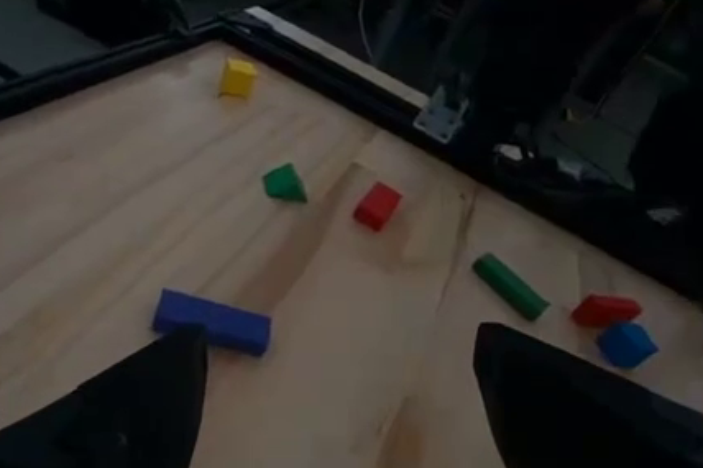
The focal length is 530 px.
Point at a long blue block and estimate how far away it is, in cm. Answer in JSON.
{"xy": [237, 327], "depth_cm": 34.5}
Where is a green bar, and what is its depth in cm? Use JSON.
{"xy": [496, 273], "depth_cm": 50.6}
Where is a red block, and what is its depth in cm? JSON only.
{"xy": [376, 207], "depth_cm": 51.2}
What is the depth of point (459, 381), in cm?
40.2
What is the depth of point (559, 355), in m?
0.088
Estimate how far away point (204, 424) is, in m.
0.306
